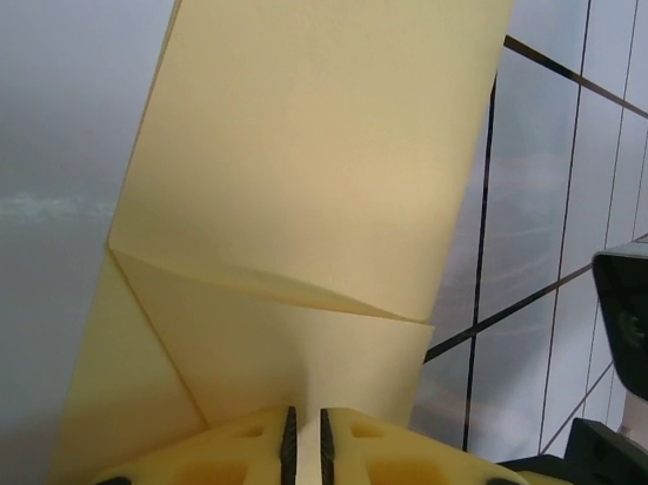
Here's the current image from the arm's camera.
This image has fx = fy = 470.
How far should the end effector advance along its axis to be level with the sheet at pixel (x=316, y=150)?
The sheet at pixel (x=316, y=150) is 0.027 m ahead.
For a straight-on approach to the sheet at pixel (x=316, y=150), what lateral and vertical repositioning does the gripper need first?
0.001 m right and 0.050 m up in the gripper's frame.
